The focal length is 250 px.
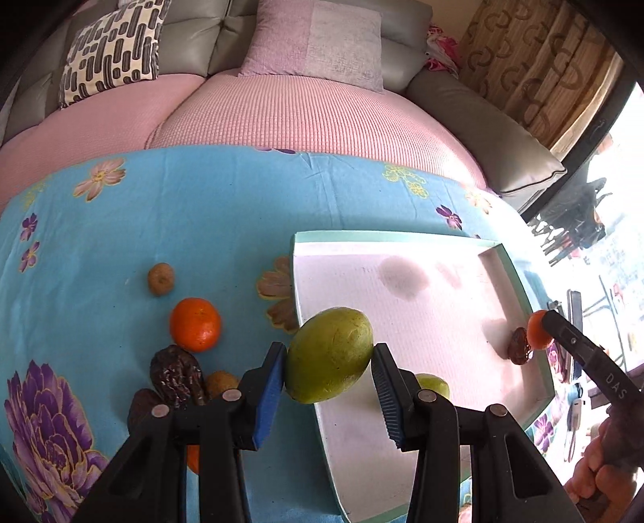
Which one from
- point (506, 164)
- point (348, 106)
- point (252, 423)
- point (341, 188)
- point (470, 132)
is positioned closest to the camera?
point (252, 423)

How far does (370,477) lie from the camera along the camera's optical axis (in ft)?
0.47

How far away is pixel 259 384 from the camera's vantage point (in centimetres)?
8.2

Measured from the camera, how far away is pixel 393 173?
33.5 centimetres

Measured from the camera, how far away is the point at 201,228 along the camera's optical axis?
210mm

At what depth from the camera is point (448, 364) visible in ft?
0.68

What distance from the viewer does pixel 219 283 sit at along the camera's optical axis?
0.19 meters

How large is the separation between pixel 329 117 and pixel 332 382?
0.44 metres

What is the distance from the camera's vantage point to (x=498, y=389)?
0.680ft

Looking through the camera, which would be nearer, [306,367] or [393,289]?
[306,367]

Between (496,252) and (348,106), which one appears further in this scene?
(348,106)

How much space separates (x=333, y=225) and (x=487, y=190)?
492mm

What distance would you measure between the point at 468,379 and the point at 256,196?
290 millimetres

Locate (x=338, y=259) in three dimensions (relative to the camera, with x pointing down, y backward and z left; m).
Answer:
(-0.022, -0.230, -0.011)

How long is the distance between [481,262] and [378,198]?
0.17 meters

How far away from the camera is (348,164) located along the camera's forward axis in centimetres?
31.6

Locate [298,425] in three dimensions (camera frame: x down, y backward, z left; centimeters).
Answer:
(10.2, -15.5, 2.0)
